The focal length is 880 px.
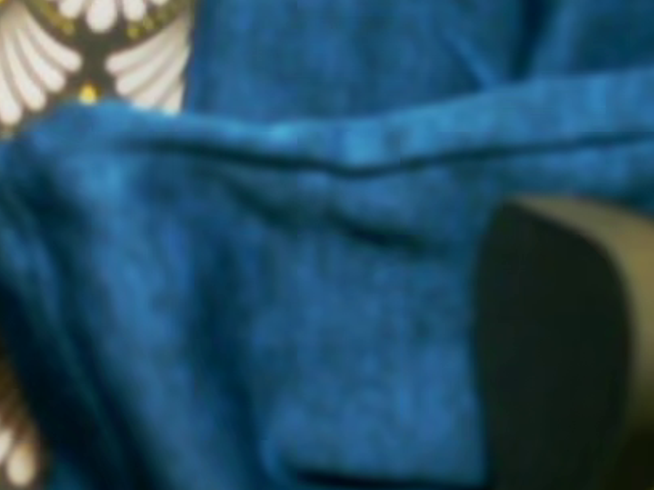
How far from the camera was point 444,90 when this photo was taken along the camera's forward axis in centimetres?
13.7

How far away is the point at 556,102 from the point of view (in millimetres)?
136

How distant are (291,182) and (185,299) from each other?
0.02 m

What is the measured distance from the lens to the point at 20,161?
0.13 metres

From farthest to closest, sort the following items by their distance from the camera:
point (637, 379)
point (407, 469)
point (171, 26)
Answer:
point (171, 26)
point (407, 469)
point (637, 379)

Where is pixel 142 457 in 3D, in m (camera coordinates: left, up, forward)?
(0.028, -0.032, 0.128)

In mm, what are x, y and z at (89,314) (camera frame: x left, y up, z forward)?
(36, -10, 126)

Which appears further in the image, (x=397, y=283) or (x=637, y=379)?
(x=397, y=283)

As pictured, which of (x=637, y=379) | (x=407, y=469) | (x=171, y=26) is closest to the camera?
(x=637, y=379)

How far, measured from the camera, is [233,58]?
0.14 meters

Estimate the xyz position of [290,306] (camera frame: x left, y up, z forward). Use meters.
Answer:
(0.006, -0.010, 0.135)

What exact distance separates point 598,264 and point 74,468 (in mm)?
90

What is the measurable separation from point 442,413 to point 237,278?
0.120 ft

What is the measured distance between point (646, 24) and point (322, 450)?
7.9cm

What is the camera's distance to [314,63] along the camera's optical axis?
5.35 inches

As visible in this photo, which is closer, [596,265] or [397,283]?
[596,265]

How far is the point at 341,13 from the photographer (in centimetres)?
13.6

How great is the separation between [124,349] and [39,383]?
1.9 cm

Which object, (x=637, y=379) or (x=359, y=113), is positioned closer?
(x=637, y=379)

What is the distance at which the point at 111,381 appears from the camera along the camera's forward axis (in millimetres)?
127

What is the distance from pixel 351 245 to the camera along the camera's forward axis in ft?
0.44

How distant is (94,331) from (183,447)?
0.02 metres

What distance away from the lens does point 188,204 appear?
13.2 cm
